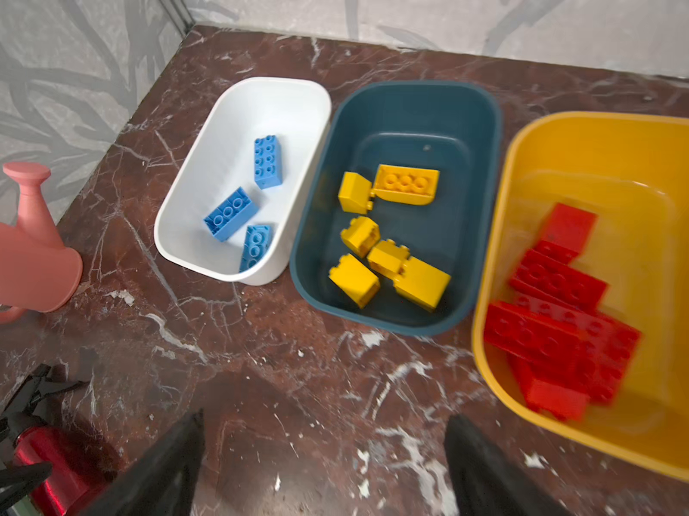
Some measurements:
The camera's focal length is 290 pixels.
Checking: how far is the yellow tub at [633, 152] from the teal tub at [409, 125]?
roughly 8.0 in
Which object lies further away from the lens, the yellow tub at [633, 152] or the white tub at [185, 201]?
the white tub
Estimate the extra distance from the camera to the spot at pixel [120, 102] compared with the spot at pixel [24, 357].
roughly 6.8 in
